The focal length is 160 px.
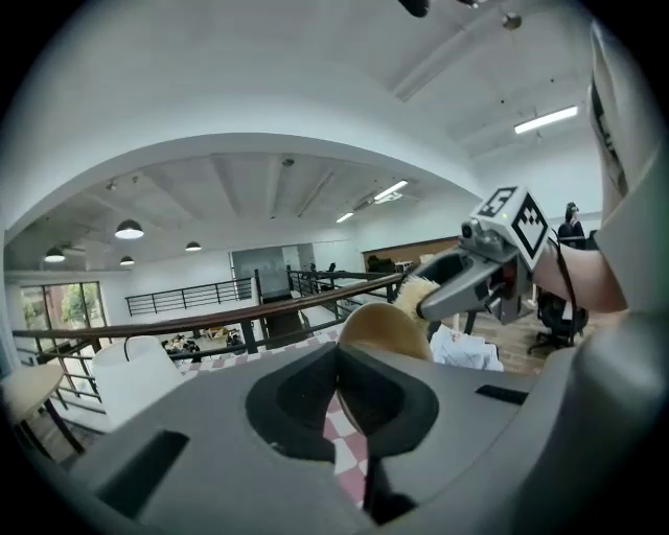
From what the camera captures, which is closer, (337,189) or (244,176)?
(244,176)

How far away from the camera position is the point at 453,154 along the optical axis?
2.15m

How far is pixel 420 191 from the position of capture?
4.65 meters

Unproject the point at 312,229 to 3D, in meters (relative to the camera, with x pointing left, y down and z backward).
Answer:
(0.982, -1.575, -6.833)

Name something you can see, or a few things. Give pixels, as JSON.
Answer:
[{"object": "bowl", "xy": [386, 327]}]

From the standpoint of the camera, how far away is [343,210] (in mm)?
6622

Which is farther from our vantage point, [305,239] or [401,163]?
[305,239]

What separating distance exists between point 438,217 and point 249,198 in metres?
6.10

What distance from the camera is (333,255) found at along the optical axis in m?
7.03

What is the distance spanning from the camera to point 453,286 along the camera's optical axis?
0.456 ft

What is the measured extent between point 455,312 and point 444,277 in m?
0.09

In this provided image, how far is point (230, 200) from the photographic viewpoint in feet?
14.16

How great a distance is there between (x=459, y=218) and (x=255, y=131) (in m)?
5.11

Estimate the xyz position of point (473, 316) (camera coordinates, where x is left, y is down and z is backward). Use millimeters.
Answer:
(-1076, 398, -962)

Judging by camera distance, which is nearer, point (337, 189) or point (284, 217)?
point (337, 189)

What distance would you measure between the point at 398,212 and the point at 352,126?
497.4 centimetres

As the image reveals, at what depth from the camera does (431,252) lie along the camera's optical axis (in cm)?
474.5

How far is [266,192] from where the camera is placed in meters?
4.55
